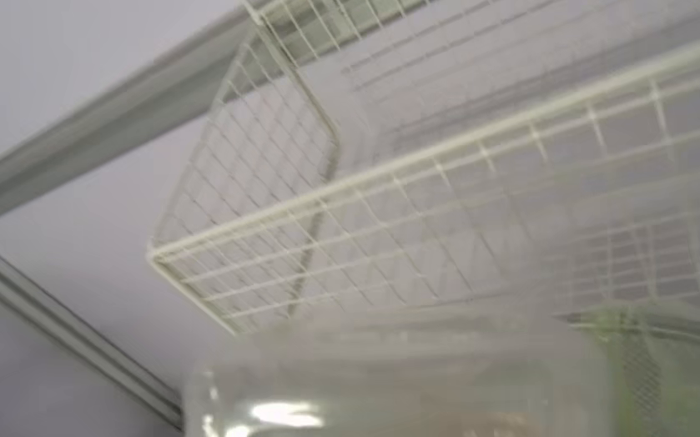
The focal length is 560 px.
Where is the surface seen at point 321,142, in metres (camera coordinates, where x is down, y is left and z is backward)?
(-0.041, 0.018, -0.352)

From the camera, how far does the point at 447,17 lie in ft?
1.022

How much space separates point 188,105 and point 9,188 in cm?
23.9

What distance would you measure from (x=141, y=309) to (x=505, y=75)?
47.7 cm

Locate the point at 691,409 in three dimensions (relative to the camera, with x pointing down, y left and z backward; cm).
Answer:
(6.6, -12.5, -20.4)

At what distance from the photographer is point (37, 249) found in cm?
59.1

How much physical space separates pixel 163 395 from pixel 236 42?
1.856 feet

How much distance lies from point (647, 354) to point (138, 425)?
0.687 metres

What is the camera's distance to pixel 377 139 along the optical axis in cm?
35.8

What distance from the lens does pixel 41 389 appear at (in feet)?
2.088

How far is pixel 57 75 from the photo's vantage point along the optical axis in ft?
1.361

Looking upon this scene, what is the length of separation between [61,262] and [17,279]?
0.260ft

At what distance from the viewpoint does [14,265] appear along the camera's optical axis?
0.627 meters

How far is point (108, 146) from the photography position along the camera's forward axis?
0.429 meters

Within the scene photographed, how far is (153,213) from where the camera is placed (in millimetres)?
501

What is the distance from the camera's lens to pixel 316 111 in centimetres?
34.6

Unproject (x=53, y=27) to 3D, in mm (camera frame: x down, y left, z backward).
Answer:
(-114, 196, -385)
